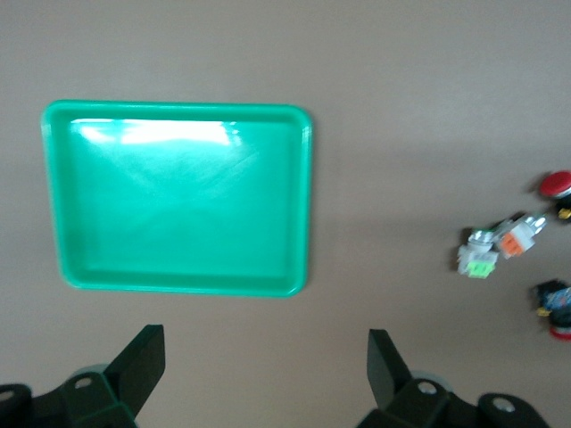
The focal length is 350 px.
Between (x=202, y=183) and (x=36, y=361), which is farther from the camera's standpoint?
(x=36, y=361)

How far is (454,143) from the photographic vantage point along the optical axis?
45.1cm

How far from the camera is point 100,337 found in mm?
519

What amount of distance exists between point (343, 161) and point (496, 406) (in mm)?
385

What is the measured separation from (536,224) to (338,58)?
333 millimetres

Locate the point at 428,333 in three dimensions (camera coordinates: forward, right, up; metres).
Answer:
(0.511, 0.208, -0.171)

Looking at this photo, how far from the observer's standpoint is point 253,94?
1.446 feet

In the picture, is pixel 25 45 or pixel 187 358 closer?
pixel 25 45

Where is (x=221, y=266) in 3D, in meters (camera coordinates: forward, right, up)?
(0.492, -0.095, -0.069)

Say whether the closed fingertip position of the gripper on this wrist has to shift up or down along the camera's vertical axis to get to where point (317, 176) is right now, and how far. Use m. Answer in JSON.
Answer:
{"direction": "up", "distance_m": 0.117}

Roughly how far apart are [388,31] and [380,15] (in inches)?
0.83

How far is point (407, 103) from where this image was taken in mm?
441

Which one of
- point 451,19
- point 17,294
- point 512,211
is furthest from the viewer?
point 17,294

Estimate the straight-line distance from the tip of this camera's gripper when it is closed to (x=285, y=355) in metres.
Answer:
0.39

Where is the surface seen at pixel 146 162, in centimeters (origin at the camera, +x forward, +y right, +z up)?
(46.1, -18.9, 7.4)

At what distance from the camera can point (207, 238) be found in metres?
0.48

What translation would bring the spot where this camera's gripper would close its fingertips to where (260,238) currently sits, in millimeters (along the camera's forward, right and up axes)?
(317, -29, 34)

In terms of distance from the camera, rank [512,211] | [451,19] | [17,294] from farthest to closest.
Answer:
[17,294] > [512,211] > [451,19]

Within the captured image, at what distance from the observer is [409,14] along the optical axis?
1.371 ft

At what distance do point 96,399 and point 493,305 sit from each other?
21.38 inches

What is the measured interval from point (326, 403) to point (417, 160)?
0.39 meters

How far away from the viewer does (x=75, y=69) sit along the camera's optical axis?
0.44m

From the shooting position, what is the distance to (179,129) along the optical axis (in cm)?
45.1

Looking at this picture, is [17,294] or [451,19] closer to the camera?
[451,19]

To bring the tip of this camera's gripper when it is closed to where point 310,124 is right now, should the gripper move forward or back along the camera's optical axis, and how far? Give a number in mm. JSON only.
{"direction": "forward", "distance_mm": 262}

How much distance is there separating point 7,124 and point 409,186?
0.54 metres

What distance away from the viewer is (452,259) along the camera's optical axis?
48.6 centimetres
